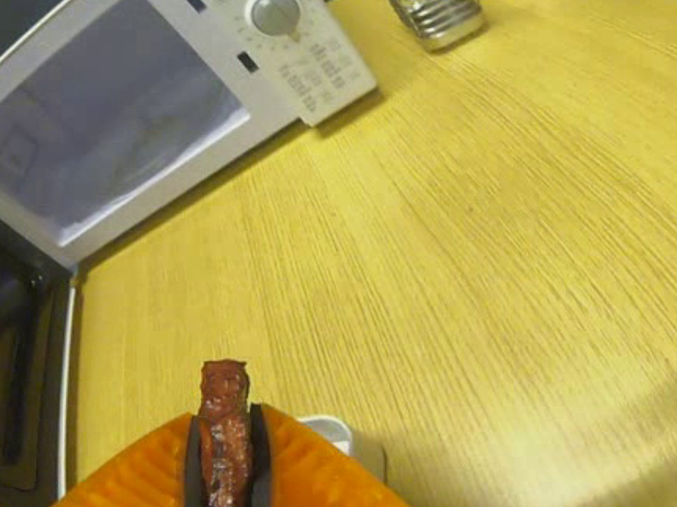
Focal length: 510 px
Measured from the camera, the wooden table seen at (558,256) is 28.4 cm away.
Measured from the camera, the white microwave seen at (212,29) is 35.7 cm away.
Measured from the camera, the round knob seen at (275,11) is 35.1 cm away.
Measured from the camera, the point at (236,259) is 41.6 cm away.
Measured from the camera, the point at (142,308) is 43.5 cm away.
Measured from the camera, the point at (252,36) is 36.4 cm away.
